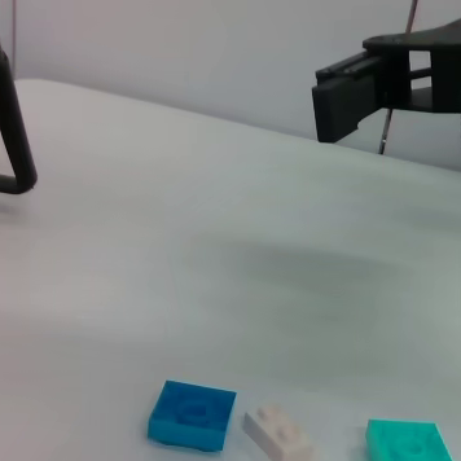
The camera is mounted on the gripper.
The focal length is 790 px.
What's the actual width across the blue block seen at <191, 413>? 3.1 centimeters.
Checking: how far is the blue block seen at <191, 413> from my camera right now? 33.1 centimeters.
